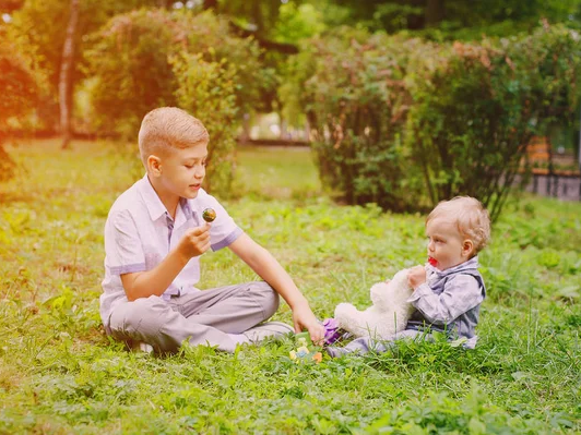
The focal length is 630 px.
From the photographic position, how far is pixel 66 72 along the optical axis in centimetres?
2101

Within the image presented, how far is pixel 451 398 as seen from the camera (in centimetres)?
275

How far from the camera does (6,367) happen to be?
2868 mm

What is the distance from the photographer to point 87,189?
409 inches

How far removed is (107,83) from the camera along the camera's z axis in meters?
10.4

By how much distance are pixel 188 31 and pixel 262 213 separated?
136 inches

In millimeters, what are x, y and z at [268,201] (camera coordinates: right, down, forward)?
(-340, -249, 9564)

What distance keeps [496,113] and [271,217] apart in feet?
10.2

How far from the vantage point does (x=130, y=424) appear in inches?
93.2

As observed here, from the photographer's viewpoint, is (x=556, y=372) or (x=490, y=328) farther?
(x=490, y=328)

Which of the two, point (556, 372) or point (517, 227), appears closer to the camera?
point (556, 372)

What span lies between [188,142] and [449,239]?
4.84 ft

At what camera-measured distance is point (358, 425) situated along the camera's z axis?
96.9 inches

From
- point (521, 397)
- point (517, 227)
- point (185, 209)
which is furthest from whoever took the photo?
point (517, 227)

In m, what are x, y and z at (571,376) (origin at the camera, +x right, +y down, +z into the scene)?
(1.39, 0.79, 3.11)

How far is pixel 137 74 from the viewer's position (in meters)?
10.1

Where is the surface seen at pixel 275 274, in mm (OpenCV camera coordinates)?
(-85, 327, 3622)

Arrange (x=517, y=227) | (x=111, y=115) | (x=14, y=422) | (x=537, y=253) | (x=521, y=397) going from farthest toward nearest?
(x=111, y=115) > (x=517, y=227) > (x=537, y=253) > (x=521, y=397) > (x=14, y=422)

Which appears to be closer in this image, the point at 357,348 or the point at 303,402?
the point at 303,402

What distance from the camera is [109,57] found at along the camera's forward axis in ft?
33.9

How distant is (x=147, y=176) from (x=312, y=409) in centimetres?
163

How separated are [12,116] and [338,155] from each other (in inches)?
181

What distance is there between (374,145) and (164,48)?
141 inches
